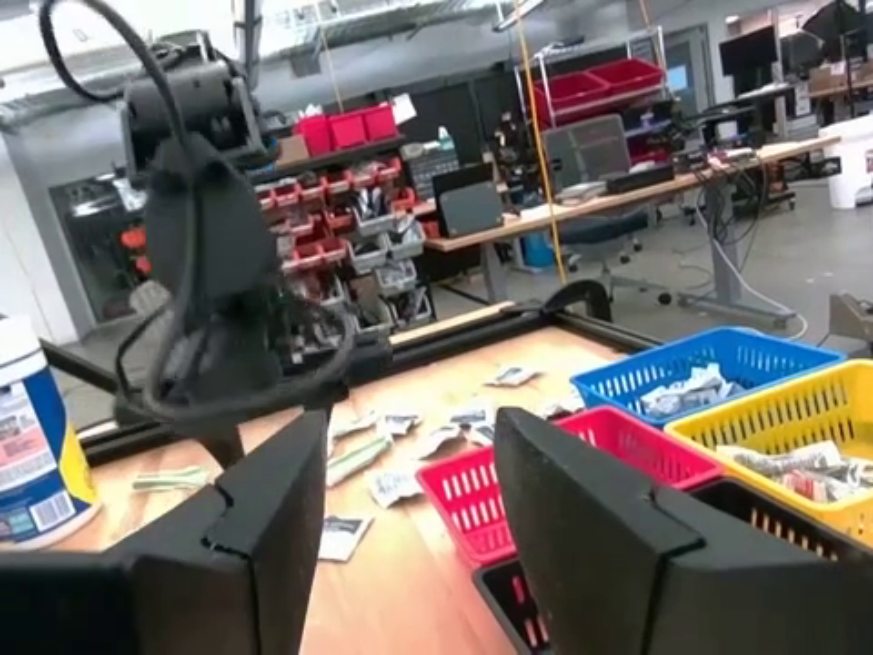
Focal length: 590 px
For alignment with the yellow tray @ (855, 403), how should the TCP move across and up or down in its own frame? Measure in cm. Right: 32.5 cm, down: 12.5 cm.
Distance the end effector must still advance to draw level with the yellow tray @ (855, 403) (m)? 0.252 m.
